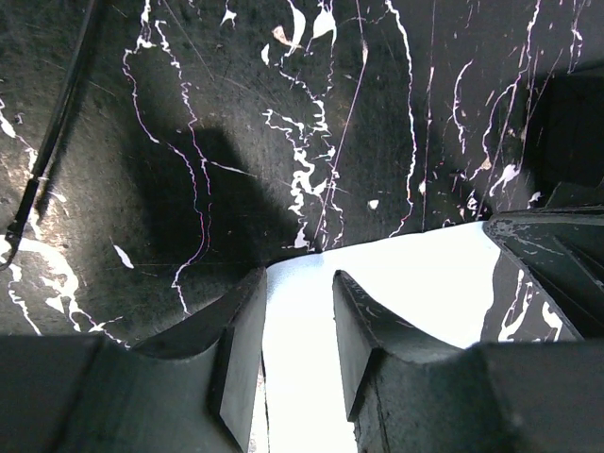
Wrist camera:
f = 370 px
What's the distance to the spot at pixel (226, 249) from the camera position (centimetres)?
14.3 cm
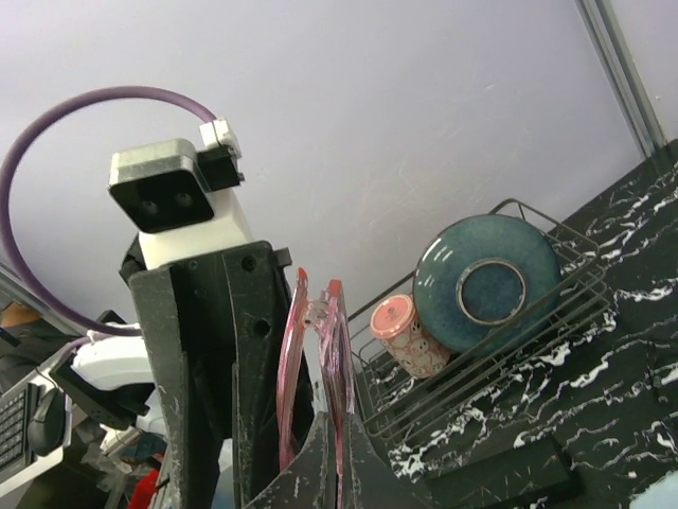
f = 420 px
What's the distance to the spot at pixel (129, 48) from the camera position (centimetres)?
54.6 cm
